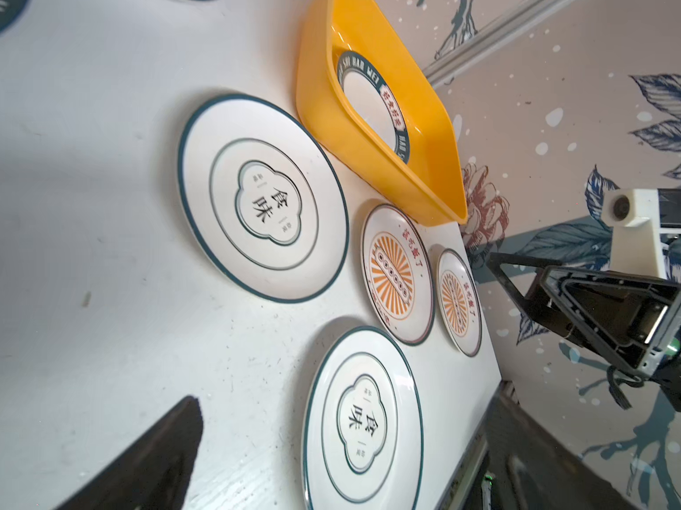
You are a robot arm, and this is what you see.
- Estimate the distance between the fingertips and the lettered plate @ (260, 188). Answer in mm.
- Around 216 mm, I'd say.
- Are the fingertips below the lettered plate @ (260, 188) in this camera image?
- Yes.
